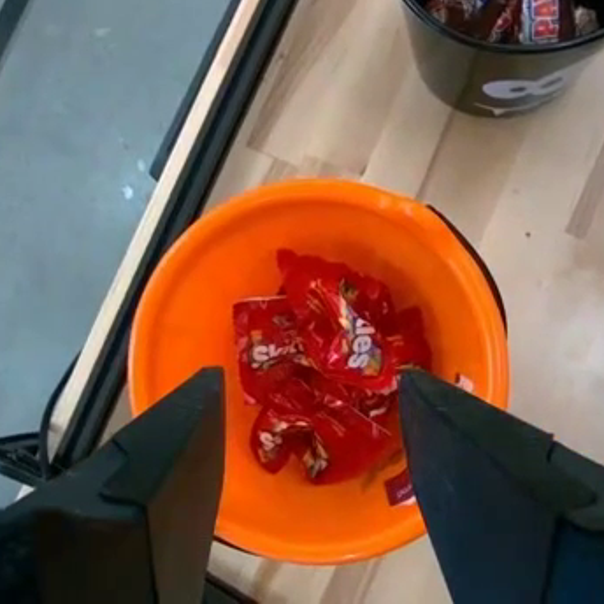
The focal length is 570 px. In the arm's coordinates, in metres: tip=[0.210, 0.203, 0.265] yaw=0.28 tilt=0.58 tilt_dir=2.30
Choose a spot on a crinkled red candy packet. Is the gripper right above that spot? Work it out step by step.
Crinkled red candy packet: pixel (325, 339)
Spot straight below the gripper: (394, 390)
Offset right in the picture ≈ -0.030 m
Offset up in the picture ≈ 0.027 m
Picture right, in the arm's axes = (cos(yaw), sin(yaw)) = (cos(0.28), sin(0.28)) = (0.961, 0.276)
Picture up, in the arm's axes = (-sin(yaw), cos(yaw)) = (-0.276, 0.961)
Move = offset right · picture right + offset up · picture up = -0.030 · (0.961, 0.276) + 0.027 · (-0.276, 0.961) = (-0.036, 0.018) m
New position = tip + move = (0.210, 0.203) + (-0.036, 0.018) = (0.174, 0.221) m
Distance to move = √((-0.036)² + 0.018²) = 0.040 m
Lined up (within 0.02 m)? 0.040 ≥ 0.02, so no
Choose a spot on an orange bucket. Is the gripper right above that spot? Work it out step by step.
Orange bucket: pixel (299, 522)
Spot straight below the gripper: (394, 390)
Offset right in the picture ≈ -0.039 m
Offset up in the picture ≈ -0.060 m
Picture right, in the arm's axes = (cos(yaw), sin(yaw)) = (cos(0.28), sin(0.28)) = (0.961, 0.276)
Picture up, in the arm's axes = (-sin(yaw), cos(yaw)) = (-0.276, 0.961)
Move = offset right · picture right + offset up · picture up = -0.039 · (0.961, 0.276) + (-0.060) · (-0.276, 0.961) = (-0.021, -0.068) m
New position = tip + move = (0.210, 0.203) + (-0.021, -0.068) = (0.189, 0.135) m
Distance to move = √((-0.021)² + (-0.068)²) = 0.071 m
Lined up (within 0.02 m)? 0.071 ≥ 0.02, so no
